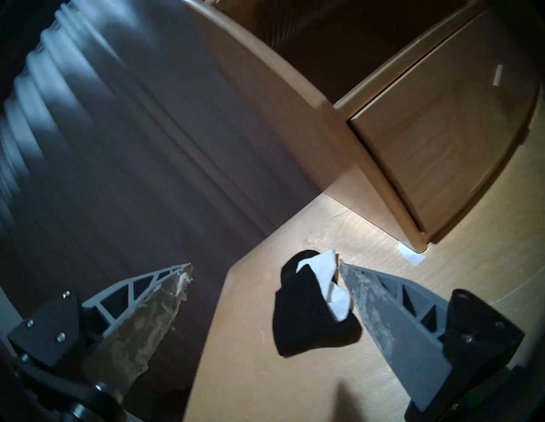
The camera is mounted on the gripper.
The point at (241, 394) vs the point at (208, 303): is the first one farther from the camera? Yes or no?
Answer:
no
the camera and the point at (136, 265) more than 700 mm apart? Yes or no?
Answer:
yes
Measure the straight-line distance from the point at (150, 255) to the point at (208, 303). Give it in millimetres.
Answer:
approx. 458 mm
Quick one: depth of the point at (221, 314) (millimetres)?
Answer:
approx. 429 mm
Find the distance between the point at (150, 255) and the camera. Give it in millimetres.
Answer:
approx. 1168 mm
Depth reading at the point at (140, 237) (millimetres)?
Answer:
approx. 1144 mm
please estimate depth for the point at (148, 256)
Give it in millimetres.
Answer:
approx. 1169 mm
